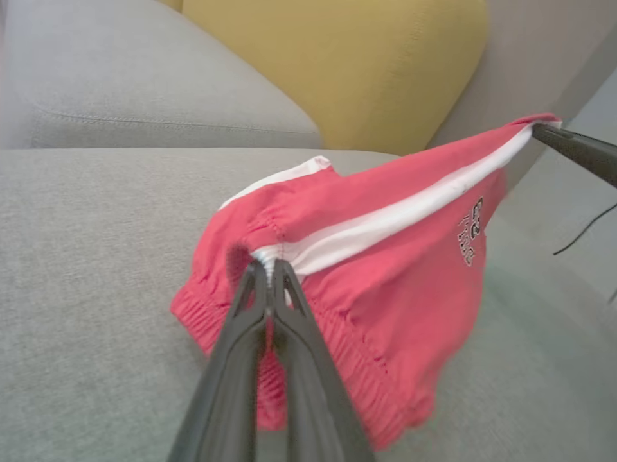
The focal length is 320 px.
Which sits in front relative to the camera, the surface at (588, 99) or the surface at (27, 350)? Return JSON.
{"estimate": "surface at (27, 350)"}
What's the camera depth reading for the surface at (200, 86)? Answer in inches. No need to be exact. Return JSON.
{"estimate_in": 22}
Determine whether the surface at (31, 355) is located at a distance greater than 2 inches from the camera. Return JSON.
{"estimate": true}
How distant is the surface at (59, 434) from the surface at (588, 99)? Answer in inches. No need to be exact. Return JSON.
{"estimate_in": 49}
